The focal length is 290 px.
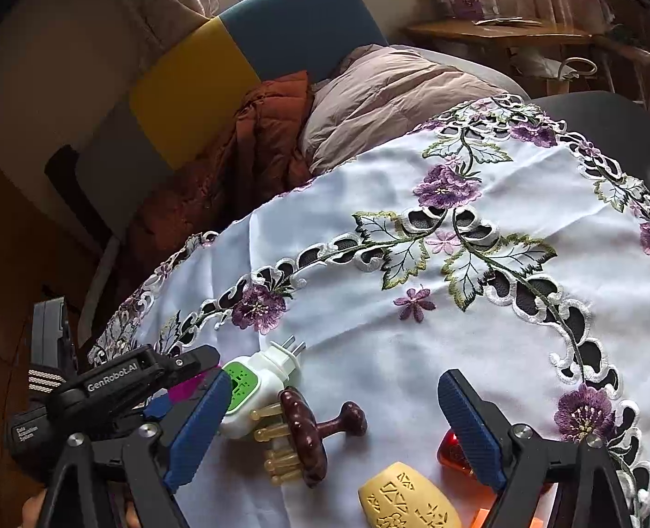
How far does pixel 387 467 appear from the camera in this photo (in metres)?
0.139

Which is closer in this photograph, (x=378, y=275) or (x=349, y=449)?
(x=349, y=449)

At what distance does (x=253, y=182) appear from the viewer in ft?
1.784

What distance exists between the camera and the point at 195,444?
0.070 meters

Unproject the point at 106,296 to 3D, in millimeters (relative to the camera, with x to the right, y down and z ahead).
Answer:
(-751, 89, 761)

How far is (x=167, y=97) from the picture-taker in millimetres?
648

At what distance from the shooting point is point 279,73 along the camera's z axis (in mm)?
662

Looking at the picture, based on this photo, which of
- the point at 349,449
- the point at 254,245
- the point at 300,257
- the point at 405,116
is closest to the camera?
the point at 349,449

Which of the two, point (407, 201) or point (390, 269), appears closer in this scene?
point (390, 269)

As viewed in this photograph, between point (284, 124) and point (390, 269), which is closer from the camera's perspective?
point (390, 269)

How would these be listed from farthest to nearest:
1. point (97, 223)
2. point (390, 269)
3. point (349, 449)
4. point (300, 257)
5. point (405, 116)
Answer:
point (97, 223)
point (405, 116)
point (300, 257)
point (390, 269)
point (349, 449)

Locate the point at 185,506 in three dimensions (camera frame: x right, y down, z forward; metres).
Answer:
(-0.132, 0.215, 0.163)

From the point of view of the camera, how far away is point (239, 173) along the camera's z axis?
54.2 centimetres

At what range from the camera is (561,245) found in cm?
16.6

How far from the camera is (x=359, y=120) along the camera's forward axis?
42.5cm

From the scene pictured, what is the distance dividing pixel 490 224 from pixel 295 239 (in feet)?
0.626

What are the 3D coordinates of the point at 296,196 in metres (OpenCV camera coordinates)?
(-0.035, -0.084, 0.345)

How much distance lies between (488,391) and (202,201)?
588 millimetres

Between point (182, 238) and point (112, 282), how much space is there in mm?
535

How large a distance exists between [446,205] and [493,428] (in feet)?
0.692

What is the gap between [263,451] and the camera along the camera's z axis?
0.578 feet

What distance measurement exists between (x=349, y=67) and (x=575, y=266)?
2.206 feet

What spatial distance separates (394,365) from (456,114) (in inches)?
13.70
